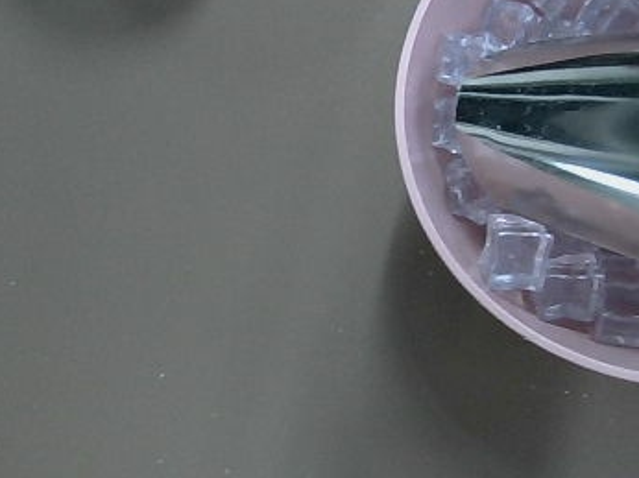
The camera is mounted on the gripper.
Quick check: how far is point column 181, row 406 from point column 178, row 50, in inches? 7.1 in
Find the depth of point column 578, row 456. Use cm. 36.2 cm
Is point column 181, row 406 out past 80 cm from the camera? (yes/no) no
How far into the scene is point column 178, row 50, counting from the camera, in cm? 44.6 cm
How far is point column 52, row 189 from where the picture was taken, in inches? 17.6 in
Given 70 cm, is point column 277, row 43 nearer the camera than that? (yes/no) yes
